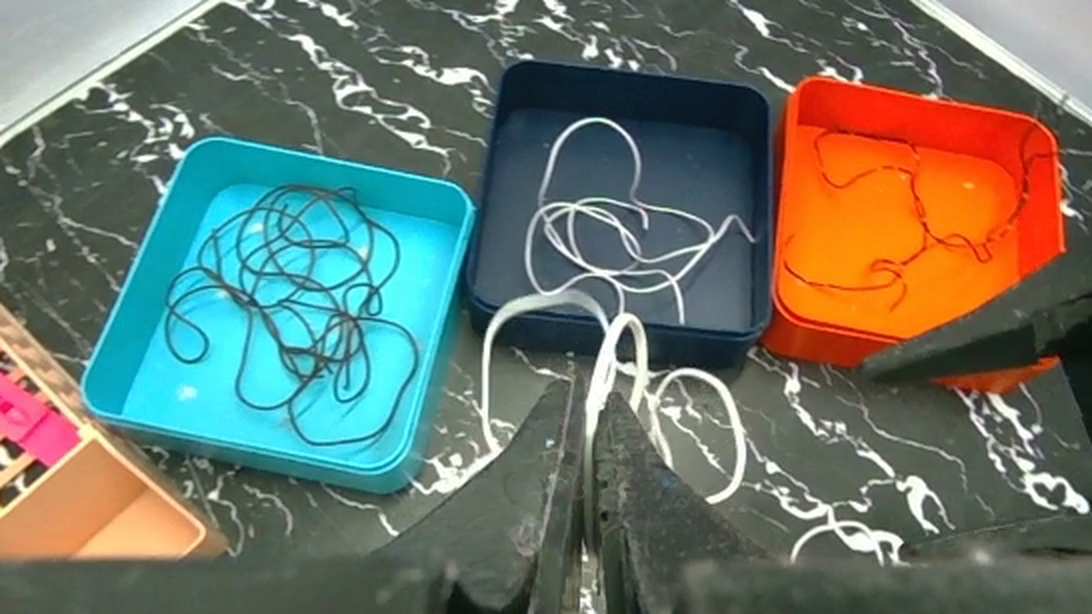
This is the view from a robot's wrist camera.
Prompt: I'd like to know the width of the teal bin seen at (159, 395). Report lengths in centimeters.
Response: 19.2

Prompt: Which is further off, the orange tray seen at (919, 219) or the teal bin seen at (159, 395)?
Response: orange tray

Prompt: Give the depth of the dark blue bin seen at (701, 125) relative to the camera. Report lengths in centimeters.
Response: 62.8

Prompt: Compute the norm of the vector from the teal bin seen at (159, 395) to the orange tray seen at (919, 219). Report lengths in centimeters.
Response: 51.6

